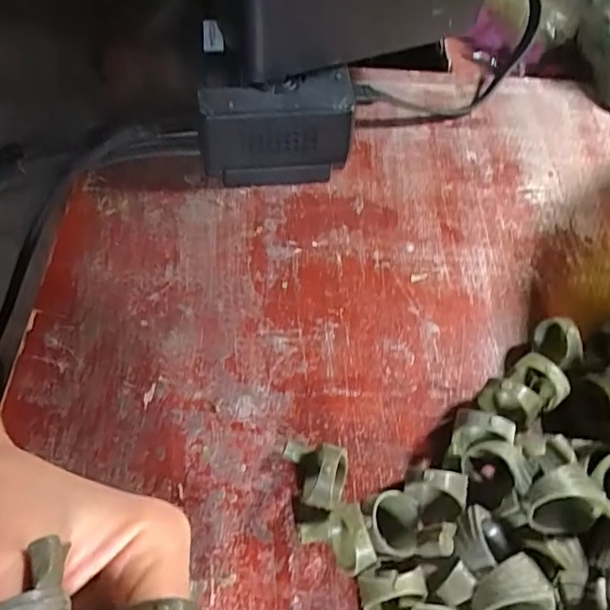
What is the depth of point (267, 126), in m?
0.265
